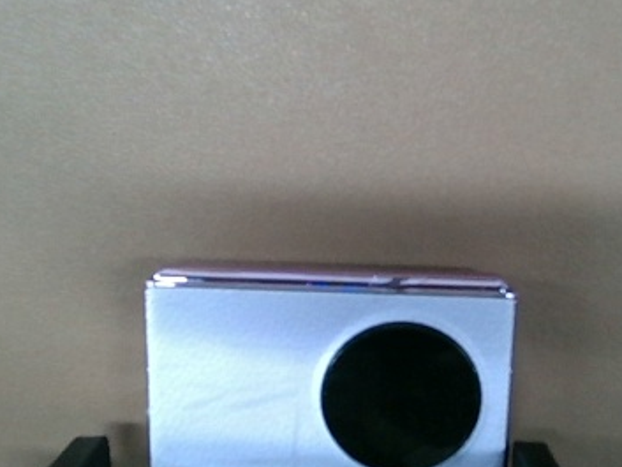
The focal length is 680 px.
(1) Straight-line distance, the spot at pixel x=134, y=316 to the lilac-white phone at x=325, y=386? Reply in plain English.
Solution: Around 4.9 cm.
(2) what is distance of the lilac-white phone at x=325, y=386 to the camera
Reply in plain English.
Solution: It's 13.6 cm away.
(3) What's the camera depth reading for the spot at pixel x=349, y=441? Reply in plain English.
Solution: About 13.7 cm.
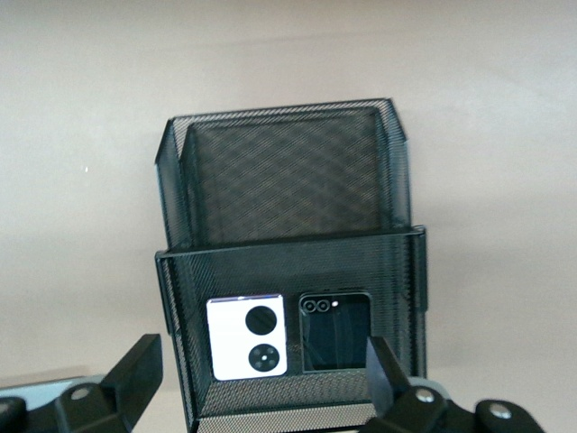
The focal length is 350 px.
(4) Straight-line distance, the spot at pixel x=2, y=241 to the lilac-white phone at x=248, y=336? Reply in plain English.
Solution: Around 38.9 cm.
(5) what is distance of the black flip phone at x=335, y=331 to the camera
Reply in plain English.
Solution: It's 34.4 cm away.
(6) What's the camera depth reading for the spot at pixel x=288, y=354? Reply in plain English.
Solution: About 35.5 cm.
